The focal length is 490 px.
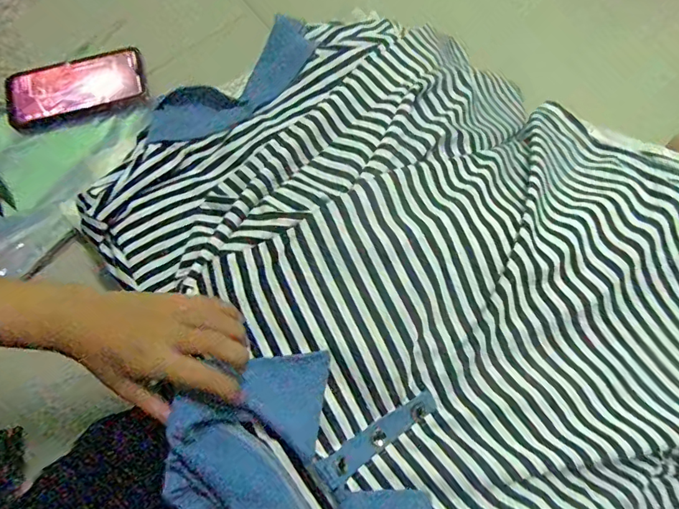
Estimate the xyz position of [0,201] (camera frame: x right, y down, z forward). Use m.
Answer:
(-0.378, -0.059, 0.566)

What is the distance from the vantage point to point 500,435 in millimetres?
382

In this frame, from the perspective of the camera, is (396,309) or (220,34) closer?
(396,309)

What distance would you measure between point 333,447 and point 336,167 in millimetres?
238

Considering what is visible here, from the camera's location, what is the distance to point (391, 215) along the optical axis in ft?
1.31

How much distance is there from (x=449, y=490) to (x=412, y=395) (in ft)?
0.25

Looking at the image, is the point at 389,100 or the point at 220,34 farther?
the point at 220,34

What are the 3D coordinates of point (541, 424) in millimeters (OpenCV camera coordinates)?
(164, 138, 386)

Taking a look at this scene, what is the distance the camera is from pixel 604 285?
42.0 centimetres

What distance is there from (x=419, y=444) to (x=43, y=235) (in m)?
0.47

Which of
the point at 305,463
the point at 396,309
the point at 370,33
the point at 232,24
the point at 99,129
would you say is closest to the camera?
the point at 305,463

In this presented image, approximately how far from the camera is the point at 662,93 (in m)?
0.81

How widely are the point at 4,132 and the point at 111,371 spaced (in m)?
0.44

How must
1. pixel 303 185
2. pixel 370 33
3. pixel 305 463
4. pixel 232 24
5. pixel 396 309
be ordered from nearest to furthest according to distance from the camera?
pixel 305 463 → pixel 396 309 → pixel 303 185 → pixel 370 33 → pixel 232 24

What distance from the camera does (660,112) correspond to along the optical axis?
2.704 ft

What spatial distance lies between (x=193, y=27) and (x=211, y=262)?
3.015 ft

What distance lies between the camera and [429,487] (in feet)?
1.20

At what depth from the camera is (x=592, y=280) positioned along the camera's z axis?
1.373ft

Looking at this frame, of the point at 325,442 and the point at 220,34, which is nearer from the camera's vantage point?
the point at 325,442

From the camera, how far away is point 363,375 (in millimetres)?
383

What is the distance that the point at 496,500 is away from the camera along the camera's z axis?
0.37 metres

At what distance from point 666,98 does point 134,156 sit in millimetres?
850

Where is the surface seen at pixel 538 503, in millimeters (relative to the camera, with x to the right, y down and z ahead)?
(157, 196, 374)
